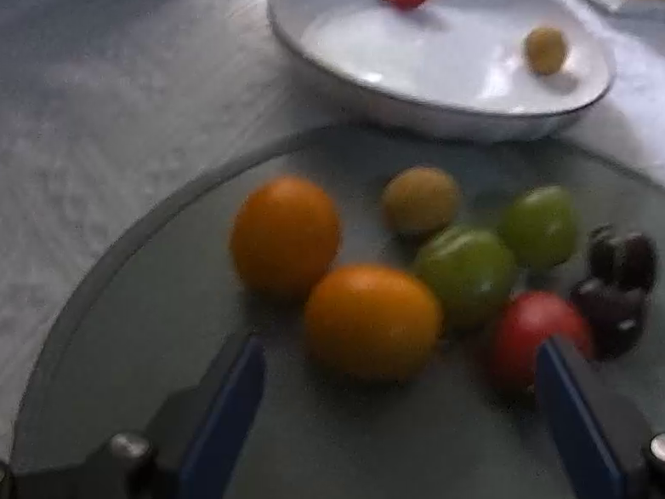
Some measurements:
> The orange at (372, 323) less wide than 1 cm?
No
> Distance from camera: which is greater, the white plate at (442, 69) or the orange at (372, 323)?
The white plate
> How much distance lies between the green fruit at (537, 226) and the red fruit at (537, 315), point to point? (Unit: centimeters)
4.1 cm
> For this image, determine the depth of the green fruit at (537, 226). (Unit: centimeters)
17.5 cm
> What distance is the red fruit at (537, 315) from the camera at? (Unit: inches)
5.6 in
